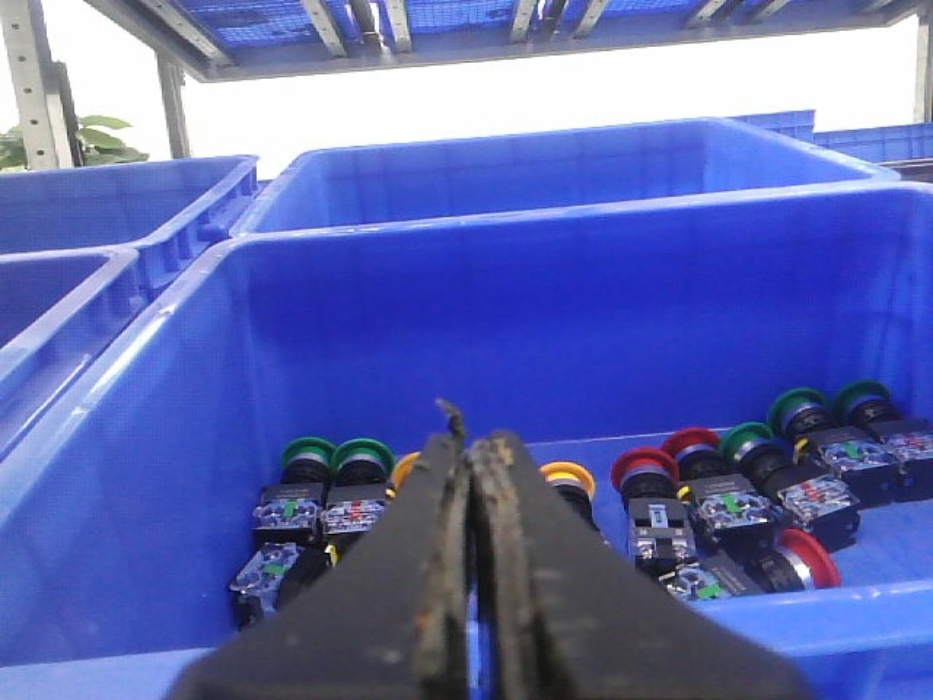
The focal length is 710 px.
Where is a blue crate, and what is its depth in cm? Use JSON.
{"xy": [694, 156], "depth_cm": 74.1}
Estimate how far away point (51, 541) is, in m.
0.21
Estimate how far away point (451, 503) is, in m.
0.10
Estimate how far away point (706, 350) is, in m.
0.46
